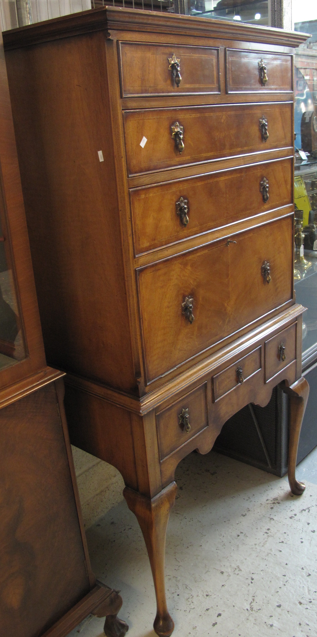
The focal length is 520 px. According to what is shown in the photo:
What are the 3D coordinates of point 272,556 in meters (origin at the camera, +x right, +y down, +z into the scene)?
(0.47, 0.98, 2.14)

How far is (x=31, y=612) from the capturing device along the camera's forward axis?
151 centimetres

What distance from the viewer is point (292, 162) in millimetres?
2061

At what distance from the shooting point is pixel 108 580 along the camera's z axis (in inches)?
82.4

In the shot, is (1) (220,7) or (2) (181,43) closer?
(2) (181,43)

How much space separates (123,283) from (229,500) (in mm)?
1488

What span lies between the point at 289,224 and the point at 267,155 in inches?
13.3

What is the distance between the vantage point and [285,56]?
1926mm

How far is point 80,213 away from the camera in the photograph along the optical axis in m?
1.45

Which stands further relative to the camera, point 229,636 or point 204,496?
point 204,496

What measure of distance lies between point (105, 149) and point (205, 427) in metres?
0.99

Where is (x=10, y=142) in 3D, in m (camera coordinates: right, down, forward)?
(-0.36, -0.43, 1.28)

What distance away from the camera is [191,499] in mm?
2496

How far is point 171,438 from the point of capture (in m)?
1.64

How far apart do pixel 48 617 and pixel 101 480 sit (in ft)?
2.78

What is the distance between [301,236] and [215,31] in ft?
5.34

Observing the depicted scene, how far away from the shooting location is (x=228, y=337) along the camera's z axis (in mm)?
1853

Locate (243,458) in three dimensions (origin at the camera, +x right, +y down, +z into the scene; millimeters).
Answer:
(442, 732, 2719)

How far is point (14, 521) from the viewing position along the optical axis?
141 centimetres

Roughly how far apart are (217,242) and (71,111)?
24.2 inches

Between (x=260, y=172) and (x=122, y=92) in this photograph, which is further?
(x=260, y=172)

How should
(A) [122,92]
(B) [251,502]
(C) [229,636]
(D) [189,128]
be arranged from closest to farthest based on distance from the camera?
(A) [122,92] → (D) [189,128] → (C) [229,636] → (B) [251,502]

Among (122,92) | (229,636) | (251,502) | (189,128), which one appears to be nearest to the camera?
(122,92)
